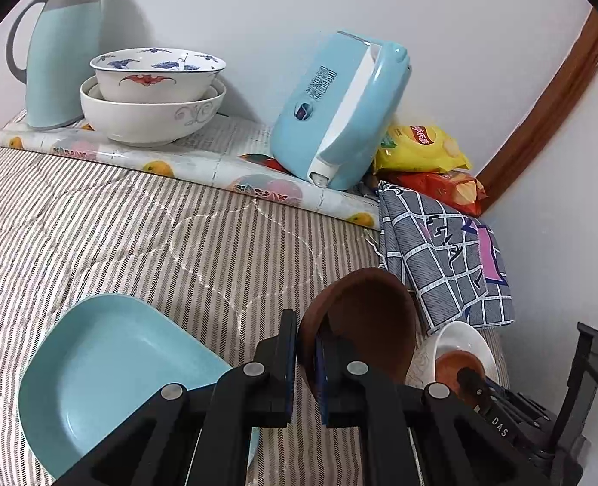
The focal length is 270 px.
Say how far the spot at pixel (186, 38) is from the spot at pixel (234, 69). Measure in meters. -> approx. 0.098 metres
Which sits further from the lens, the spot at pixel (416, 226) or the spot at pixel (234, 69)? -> the spot at pixel (234, 69)
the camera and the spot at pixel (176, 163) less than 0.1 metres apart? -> no
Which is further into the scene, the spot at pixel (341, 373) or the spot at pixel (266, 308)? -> the spot at pixel (266, 308)
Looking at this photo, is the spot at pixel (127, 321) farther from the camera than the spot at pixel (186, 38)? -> no
